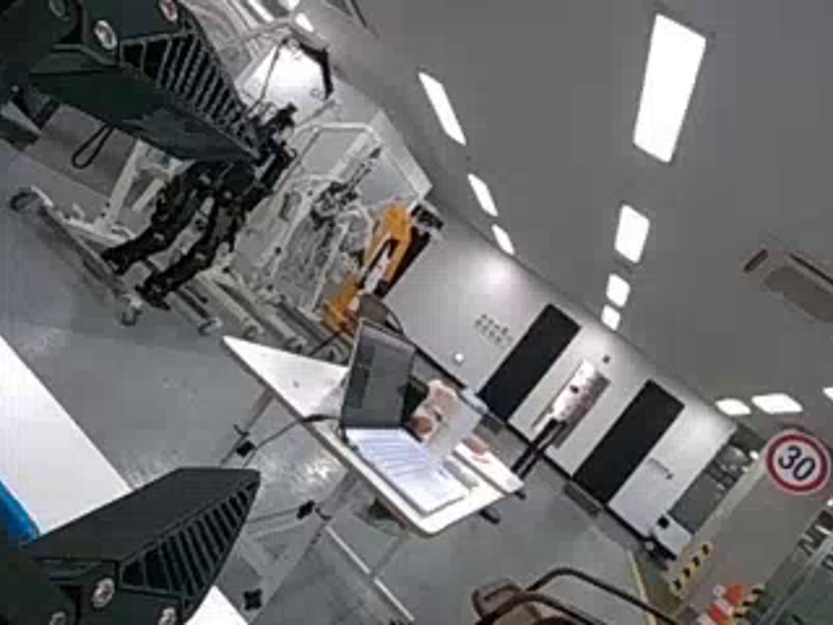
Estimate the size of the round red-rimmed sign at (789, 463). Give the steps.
Actual span ~ 46.8 cm
Endpoints: (766, 463), (829, 463)
Apparent span = 829 - 766 = 63 px
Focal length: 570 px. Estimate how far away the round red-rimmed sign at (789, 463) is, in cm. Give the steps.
Distance = focal length * actual span / apparent span = 570 * 46.8 / 63 = 423.4 cm
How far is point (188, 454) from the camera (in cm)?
217.3
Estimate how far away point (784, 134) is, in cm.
277.8
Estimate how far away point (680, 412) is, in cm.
870.3
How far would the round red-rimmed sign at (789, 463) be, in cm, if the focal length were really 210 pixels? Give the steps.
Distance = focal length * actual span / apparent span = 210 * 46.8 / 63 = 156.0 cm
